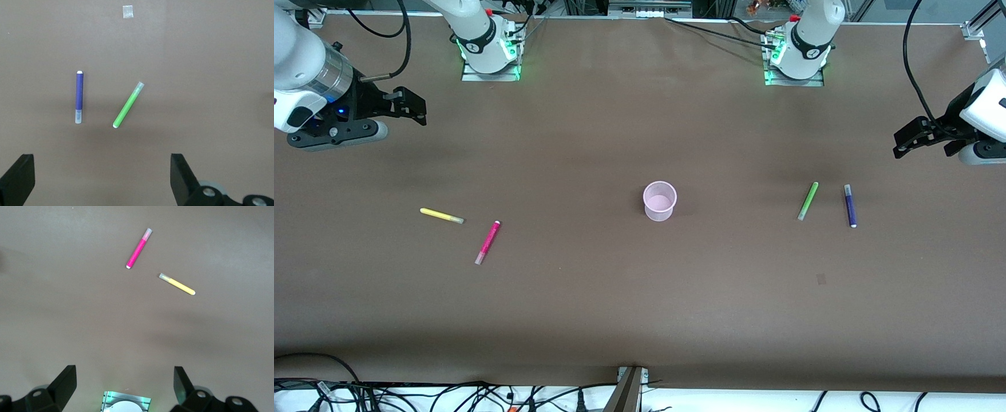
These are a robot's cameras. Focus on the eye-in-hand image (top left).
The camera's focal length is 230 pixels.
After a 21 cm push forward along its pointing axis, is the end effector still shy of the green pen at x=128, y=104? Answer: Yes.
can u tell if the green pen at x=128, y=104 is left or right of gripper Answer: Right.
